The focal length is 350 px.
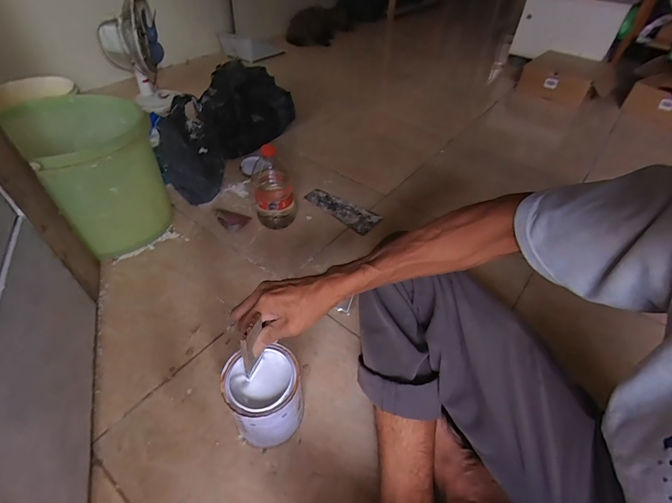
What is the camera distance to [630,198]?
0.275m

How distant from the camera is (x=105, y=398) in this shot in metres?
0.565

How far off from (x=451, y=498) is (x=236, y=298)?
1.611 feet

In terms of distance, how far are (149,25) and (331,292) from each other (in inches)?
51.91

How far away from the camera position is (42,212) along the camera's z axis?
0.557m

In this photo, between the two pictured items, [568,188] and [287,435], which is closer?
[568,188]

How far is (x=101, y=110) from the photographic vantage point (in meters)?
0.781

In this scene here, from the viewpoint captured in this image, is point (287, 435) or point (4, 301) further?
point (287, 435)

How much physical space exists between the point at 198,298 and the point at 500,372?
0.562 m

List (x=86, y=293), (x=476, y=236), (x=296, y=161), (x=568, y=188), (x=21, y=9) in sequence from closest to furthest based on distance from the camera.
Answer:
(x=568, y=188)
(x=476, y=236)
(x=86, y=293)
(x=296, y=161)
(x=21, y=9)

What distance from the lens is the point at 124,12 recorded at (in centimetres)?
108.8

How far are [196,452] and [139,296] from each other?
33.9 cm

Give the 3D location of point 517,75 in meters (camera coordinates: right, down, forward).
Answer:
(0.794, -0.773, 1.537)

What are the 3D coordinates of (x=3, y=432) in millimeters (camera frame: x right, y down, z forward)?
(-340, 186, 359)

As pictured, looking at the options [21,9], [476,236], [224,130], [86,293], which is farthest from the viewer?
[21,9]

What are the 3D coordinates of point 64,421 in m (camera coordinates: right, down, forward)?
(-0.364, 0.228, 0.469)

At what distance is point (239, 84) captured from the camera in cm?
112.7

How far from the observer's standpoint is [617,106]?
54.65 inches

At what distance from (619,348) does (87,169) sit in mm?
1002

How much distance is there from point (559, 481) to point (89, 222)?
0.837 m

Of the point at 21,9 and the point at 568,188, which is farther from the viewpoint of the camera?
the point at 21,9

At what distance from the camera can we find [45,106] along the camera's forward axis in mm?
763

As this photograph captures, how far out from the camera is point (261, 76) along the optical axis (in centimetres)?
113.4
